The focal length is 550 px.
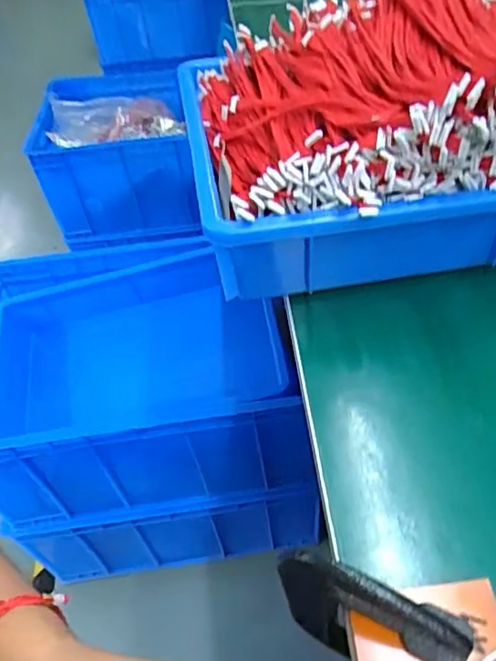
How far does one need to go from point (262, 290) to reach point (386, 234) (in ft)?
0.325

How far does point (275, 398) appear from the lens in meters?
0.718

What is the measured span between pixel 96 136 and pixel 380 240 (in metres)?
1.232

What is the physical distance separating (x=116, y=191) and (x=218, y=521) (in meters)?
0.844

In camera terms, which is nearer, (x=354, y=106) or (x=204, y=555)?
(x=354, y=106)

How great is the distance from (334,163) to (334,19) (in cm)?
19.9

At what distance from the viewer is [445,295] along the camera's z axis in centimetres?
42.7

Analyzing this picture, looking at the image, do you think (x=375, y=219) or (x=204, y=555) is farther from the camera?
(x=204, y=555)

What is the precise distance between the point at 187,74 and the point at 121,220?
87.4 centimetres

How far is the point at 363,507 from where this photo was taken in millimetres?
297

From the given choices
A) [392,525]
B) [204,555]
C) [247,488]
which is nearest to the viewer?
[392,525]

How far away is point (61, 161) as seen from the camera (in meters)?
1.363

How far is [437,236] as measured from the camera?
15.60 inches

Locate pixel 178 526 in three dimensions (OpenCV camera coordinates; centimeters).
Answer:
(-11.8, 33.5, 91.4)

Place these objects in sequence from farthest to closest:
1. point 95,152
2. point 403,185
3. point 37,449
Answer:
1. point 95,152
2. point 37,449
3. point 403,185

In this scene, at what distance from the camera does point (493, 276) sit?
1.394ft

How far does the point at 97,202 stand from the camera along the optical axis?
141.6 cm

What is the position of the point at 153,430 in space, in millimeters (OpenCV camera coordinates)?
(-124, 136, 735)

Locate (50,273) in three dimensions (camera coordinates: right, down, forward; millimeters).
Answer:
(-337, -90, 1019)

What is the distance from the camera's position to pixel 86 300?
38.06 inches

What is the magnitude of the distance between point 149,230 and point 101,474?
29.59 inches

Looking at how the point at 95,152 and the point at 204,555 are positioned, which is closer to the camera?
the point at 204,555

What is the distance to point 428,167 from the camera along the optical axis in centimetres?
37.6
